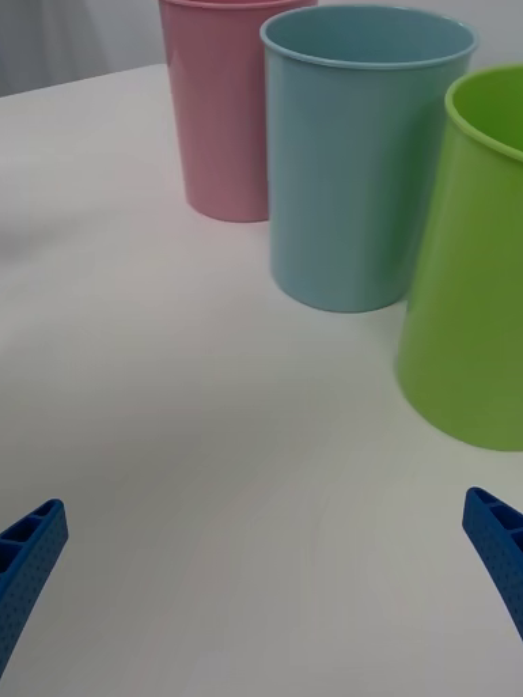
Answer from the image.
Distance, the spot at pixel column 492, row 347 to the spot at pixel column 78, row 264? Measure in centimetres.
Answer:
Around 42.2 centimetres.
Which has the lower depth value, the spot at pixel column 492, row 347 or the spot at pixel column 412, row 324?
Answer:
The spot at pixel column 492, row 347.
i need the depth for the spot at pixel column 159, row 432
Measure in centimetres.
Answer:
Around 41.3 centimetres.
